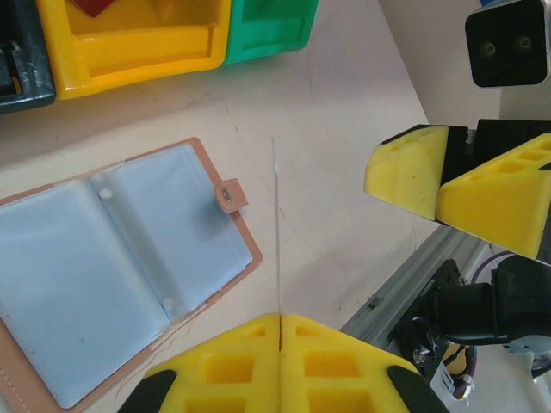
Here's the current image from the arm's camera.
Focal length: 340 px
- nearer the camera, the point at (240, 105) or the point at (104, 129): the point at (104, 129)
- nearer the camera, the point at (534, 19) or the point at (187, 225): the point at (534, 19)
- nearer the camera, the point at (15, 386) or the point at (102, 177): the point at (15, 386)
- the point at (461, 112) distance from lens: 61.8 cm
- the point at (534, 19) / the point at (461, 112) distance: 51.4 cm
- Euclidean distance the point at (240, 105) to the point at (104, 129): 12.0 cm
